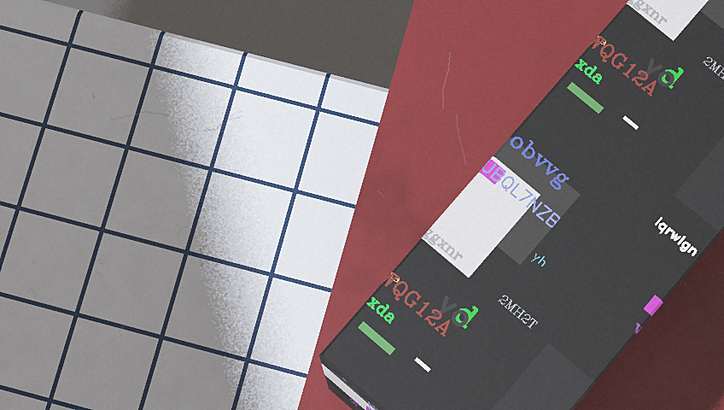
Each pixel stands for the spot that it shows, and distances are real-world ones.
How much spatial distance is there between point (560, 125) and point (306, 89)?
0.133 m

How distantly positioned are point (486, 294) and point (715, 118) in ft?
0.277

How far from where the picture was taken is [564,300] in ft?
1.565

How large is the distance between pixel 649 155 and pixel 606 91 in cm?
2.2

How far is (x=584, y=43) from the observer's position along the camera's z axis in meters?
0.595

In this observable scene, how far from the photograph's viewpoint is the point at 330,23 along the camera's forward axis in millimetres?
1504

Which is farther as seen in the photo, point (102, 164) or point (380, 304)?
point (102, 164)

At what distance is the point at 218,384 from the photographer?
0.573m

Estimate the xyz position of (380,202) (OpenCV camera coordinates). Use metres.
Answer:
(0.006, -0.001, 0.584)

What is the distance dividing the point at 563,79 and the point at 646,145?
3.1 centimetres

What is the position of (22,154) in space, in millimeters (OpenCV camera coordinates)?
(-119, -18, 590)

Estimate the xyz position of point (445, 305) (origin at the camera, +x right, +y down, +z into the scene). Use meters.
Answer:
(0.024, 0.028, 0.477)

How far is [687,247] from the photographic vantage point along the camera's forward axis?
0.480 m

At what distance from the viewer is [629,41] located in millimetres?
492

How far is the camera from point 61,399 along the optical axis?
57.2 centimetres

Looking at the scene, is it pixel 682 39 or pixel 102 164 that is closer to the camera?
pixel 682 39

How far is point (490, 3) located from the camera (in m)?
0.598

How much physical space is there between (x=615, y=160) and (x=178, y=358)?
17.5 cm

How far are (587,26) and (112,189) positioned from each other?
177mm

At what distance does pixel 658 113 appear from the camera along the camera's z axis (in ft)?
1.600
